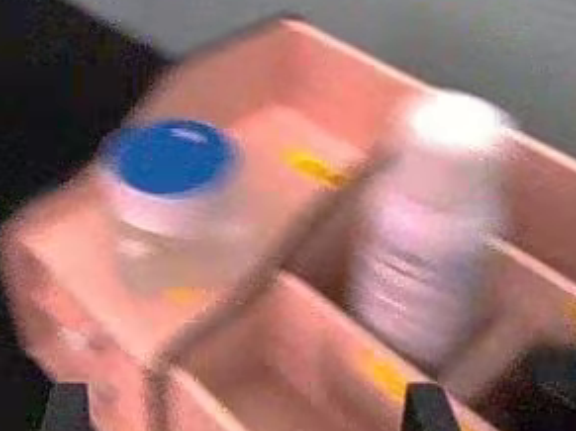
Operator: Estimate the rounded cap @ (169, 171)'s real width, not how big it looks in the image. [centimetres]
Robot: 5
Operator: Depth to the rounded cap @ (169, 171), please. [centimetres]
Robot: 31
